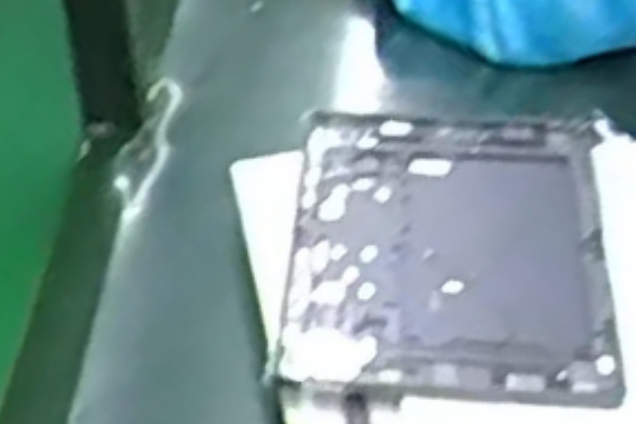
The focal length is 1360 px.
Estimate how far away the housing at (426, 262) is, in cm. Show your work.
Edge pixels: (271, 355), (622, 355)
Real span ≈ 19.4 cm
Apparent span = 622 − 271 = 351 px
Depth = focal length × real span ÷ apparent span = 1360 × 19.4 ÷ 351 = 75.2 cm
